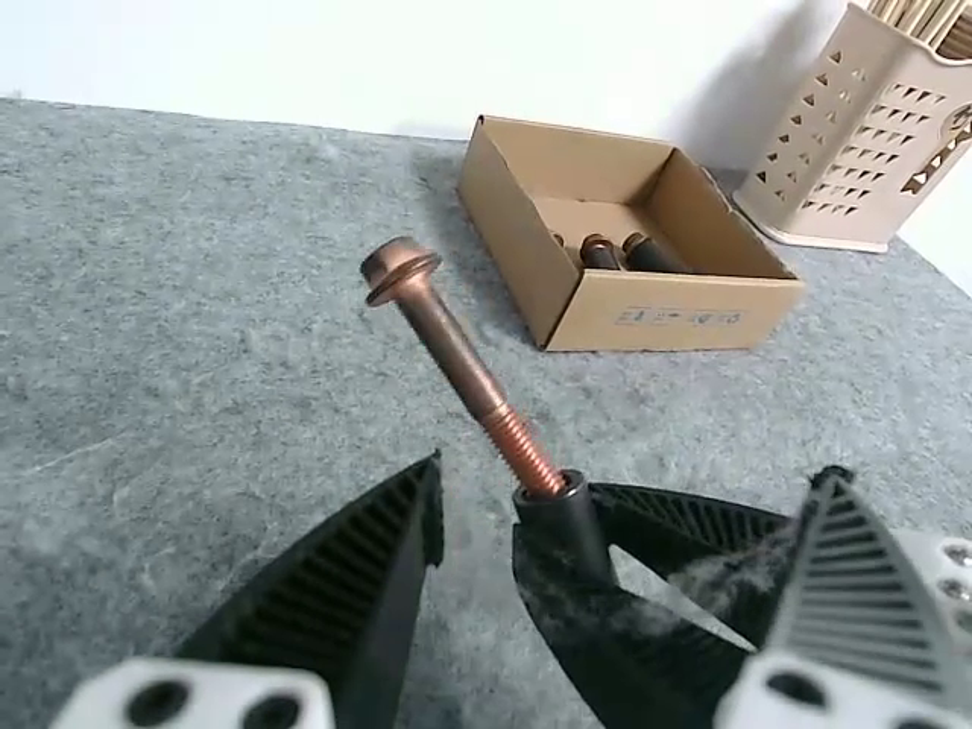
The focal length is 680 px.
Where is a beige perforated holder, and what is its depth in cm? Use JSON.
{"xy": [875, 128], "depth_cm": 47.6}
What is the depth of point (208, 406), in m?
0.262
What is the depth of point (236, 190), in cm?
36.3
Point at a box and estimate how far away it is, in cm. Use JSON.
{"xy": [538, 181], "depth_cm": 45.3}
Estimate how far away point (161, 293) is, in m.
0.297
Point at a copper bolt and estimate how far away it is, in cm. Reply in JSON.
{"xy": [397, 272], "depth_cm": 15.2}
